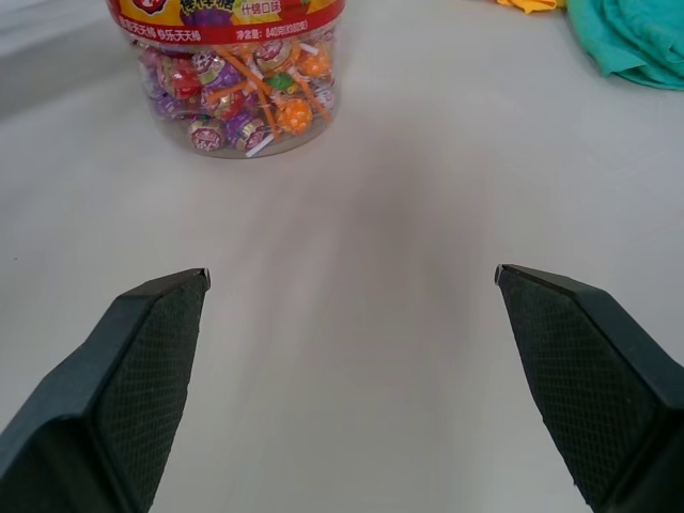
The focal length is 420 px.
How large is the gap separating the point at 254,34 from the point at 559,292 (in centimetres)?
20.3

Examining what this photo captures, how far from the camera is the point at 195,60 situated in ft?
0.74

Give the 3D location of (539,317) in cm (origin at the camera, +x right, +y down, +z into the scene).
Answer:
(4.1, 1.3, 8.4)

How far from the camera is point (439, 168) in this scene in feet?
0.95

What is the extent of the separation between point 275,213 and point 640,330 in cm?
21.7

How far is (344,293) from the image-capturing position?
0.718 ft

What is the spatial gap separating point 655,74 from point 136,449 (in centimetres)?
47.5

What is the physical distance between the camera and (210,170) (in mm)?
288

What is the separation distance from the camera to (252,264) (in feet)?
0.77

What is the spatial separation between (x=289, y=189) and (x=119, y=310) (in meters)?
0.21

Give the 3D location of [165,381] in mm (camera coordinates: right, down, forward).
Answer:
(-30, 23, 75)

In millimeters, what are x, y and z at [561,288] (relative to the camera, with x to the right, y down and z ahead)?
(42, 6, 78)

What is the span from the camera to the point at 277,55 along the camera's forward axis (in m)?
0.23

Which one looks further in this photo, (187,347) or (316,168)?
(316,168)

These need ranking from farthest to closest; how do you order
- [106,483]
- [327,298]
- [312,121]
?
[312,121]
[327,298]
[106,483]

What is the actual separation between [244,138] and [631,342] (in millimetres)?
246

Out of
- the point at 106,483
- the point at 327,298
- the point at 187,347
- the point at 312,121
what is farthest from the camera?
the point at 312,121

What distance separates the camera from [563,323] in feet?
0.25

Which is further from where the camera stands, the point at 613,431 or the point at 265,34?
the point at 265,34

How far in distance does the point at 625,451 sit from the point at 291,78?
0.788 feet

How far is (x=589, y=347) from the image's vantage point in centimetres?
6.8

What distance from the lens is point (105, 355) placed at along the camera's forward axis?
0.06 metres
